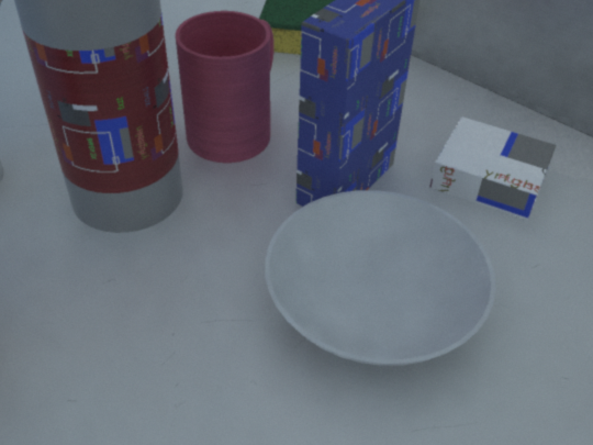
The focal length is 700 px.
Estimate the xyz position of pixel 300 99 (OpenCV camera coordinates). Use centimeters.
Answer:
(0.3, -8.5, 48.4)

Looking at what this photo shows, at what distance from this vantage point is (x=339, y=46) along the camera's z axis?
43.7 cm

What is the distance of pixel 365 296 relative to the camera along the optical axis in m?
0.483

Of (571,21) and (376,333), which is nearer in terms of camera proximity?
(376,333)

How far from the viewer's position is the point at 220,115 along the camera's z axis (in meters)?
0.555

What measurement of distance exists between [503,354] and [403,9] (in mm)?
240

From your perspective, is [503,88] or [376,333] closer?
[376,333]

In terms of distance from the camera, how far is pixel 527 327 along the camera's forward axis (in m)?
0.472

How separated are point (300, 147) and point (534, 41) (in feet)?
0.805

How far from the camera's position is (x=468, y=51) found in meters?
0.662

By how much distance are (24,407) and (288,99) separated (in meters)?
0.364

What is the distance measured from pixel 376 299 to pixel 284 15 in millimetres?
349

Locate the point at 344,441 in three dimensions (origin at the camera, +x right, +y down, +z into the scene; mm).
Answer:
(28, 129, 409)

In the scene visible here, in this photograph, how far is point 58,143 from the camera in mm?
484

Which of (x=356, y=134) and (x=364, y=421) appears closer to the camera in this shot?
(x=364, y=421)

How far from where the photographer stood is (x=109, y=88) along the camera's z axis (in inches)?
17.30

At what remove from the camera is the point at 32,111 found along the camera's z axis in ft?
2.078
